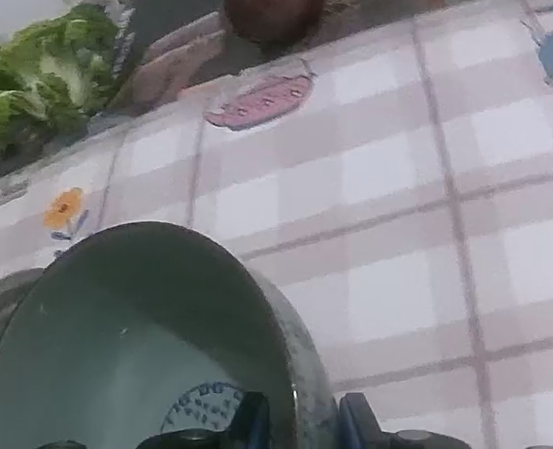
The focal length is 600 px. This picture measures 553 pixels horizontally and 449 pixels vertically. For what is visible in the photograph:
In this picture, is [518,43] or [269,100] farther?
[269,100]

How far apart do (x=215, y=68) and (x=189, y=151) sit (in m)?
0.179

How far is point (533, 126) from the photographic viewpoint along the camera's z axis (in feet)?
0.925

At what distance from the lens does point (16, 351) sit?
0.165 metres

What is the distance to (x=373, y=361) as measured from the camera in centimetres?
24.9

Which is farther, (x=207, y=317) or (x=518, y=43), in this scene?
(x=518, y=43)

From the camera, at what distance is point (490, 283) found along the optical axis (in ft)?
0.805

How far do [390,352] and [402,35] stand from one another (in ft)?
0.726

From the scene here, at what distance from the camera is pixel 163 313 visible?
0.579 ft

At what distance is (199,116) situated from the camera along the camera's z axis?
41.1cm

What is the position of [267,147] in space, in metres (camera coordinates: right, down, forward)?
(-0.006, -0.046, 0.359)

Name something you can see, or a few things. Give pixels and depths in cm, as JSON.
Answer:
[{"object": "bowl", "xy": [128, 371], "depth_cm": 18.0}]

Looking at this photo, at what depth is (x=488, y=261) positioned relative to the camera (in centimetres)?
25.2

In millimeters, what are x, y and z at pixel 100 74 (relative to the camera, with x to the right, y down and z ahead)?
(-178, -154, 585)

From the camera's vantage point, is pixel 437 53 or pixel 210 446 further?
pixel 437 53

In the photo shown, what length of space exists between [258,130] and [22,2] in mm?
1669

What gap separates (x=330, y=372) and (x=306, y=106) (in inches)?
6.89

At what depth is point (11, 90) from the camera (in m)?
0.605
